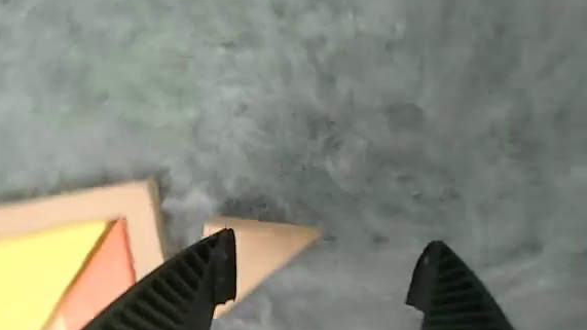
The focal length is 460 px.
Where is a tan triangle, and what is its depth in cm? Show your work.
Pixel: (268, 242)
Edges: (219, 215), (268, 275)
Span in pixels = √((268 - 219)² + (275 - 215)²) = 77 px
Actual span ≈ 2.5 cm
Distance = focal length × actual span / span in pixels = 460 × 2.5 / 77 = 14.9 cm
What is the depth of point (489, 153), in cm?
14.2
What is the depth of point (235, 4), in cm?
15.0
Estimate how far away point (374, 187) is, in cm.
14.7
